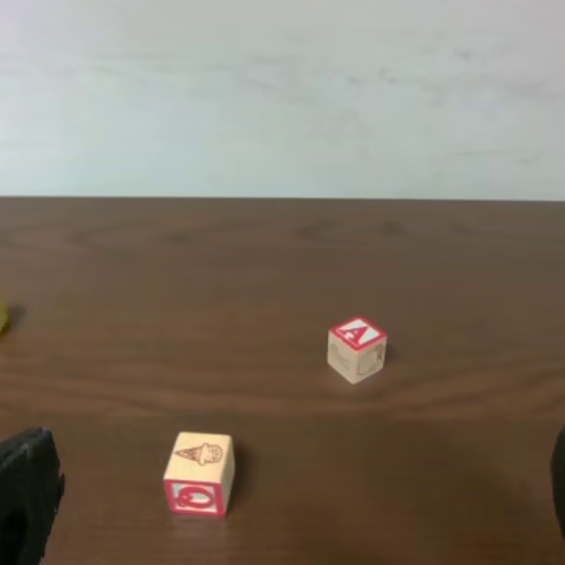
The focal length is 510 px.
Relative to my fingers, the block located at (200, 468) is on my left.
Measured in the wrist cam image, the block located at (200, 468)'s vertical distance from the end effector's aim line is 12 centimetres down.
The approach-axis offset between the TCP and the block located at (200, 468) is 12 centimetres.
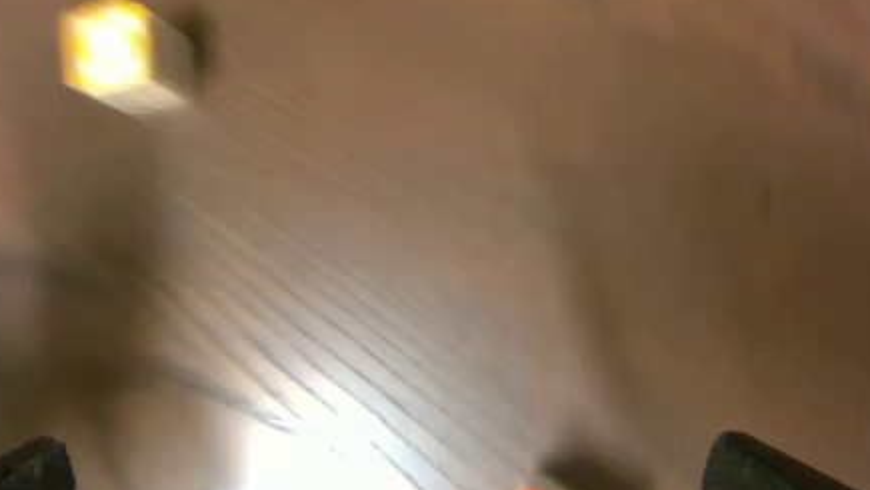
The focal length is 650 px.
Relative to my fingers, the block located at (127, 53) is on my left.
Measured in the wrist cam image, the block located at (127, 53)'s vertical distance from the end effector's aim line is 4 centimetres up.
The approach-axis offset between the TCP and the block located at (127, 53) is 17 centimetres.
